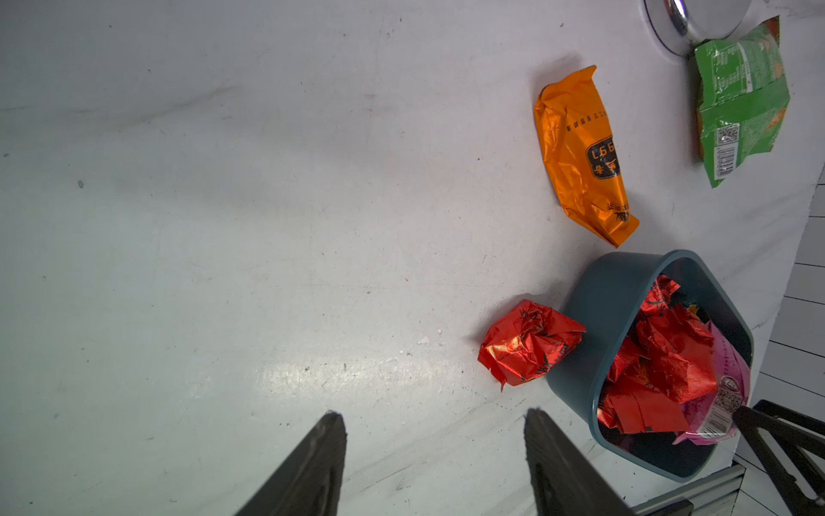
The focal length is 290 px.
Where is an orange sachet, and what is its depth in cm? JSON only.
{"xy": [571, 117], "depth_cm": 20.9}
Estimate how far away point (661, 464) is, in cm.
28.0
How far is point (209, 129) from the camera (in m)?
0.148
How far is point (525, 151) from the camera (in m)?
0.228
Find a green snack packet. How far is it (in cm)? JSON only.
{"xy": [746, 95], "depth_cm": 25.3}
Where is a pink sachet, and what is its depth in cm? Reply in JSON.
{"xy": [709, 413], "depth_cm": 25.3}
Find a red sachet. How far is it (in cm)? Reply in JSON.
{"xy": [534, 336], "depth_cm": 23.1}
